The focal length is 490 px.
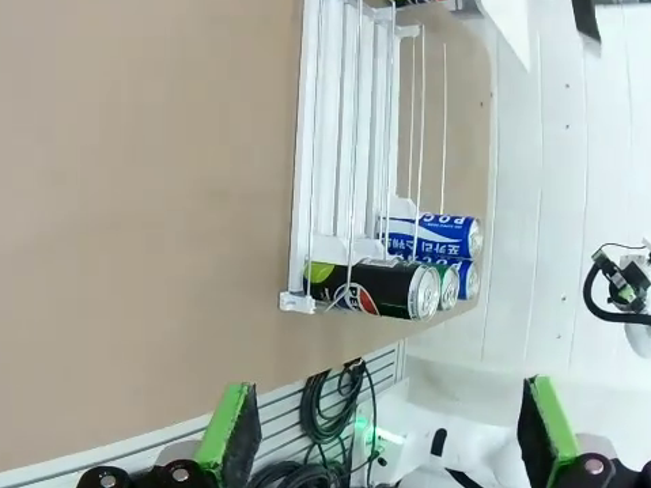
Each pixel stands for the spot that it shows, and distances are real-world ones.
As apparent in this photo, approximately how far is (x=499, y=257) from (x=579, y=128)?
2.051 feet

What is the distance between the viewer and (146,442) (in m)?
0.543

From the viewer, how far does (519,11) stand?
1361mm

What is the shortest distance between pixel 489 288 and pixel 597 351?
0.520 meters

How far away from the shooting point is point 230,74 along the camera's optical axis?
1.413 feet

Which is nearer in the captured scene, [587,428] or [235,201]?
[235,201]

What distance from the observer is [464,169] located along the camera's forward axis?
938 mm

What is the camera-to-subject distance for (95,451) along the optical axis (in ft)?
1.598

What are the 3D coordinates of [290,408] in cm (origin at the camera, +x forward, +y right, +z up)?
(78.4, -5.9, -27.3)

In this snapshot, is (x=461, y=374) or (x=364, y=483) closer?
(x=364, y=483)

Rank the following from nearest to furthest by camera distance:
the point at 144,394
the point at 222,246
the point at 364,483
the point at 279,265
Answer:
1. the point at 144,394
2. the point at 222,246
3. the point at 279,265
4. the point at 364,483

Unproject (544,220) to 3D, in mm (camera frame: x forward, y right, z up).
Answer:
(1829, 874, 95)

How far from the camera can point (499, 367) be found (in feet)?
6.304

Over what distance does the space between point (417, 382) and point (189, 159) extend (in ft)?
6.376

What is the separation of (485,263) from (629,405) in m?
0.851

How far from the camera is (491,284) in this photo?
1952mm

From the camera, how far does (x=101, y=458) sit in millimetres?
492

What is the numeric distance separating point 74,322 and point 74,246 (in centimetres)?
5.6

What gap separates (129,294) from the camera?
36.4cm

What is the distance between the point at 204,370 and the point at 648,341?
91.6 centimetres

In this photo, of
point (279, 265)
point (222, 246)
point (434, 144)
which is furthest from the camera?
point (434, 144)

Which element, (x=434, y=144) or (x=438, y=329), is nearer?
(x=434, y=144)

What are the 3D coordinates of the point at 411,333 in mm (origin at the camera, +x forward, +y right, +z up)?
(795, 142, -148)
